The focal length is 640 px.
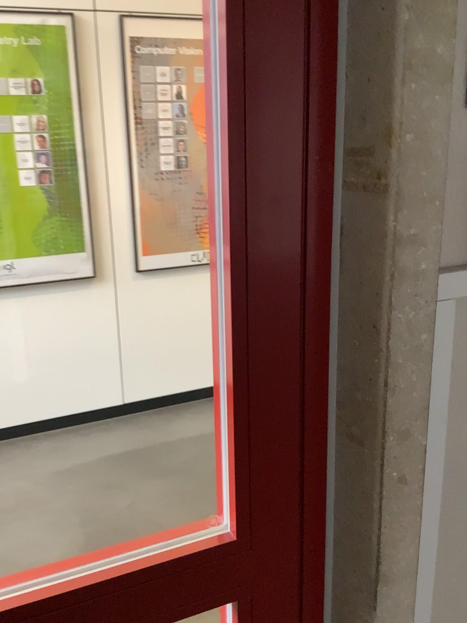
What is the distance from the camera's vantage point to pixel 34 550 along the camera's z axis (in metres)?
2.49

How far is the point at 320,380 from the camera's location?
795mm

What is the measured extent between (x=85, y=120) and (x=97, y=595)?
2809 mm

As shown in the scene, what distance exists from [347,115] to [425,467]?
1.49 ft

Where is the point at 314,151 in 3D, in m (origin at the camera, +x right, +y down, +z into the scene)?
(0.09, -0.18, 0.71)

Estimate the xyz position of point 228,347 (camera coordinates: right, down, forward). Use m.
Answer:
(-0.01, 0.04, 0.72)

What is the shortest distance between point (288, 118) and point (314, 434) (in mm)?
390

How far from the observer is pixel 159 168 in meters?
3.41

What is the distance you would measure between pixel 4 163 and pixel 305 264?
8.80ft

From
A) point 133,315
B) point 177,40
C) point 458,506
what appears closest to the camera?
point 458,506

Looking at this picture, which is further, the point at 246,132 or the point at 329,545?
the point at 329,545

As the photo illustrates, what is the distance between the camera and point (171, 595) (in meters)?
0.78

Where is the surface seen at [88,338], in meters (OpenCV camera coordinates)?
(-0.80, 0.15, 3.49)

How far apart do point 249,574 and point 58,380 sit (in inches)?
111

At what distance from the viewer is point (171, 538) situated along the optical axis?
0.79 meters

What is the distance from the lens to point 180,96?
3353 mm

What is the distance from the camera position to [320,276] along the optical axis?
29.7 inches

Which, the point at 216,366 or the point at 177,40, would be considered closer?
the point at 216,366

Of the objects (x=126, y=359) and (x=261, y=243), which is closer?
(x=261, y=243)

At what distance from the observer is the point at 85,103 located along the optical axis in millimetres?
3143

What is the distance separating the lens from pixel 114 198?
3.34 m

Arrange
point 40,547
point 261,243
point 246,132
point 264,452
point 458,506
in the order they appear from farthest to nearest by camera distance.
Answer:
point 40,547, point 458,506, point 264,452, point 261,243, point 246,132

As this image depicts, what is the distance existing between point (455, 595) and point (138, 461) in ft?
7.94
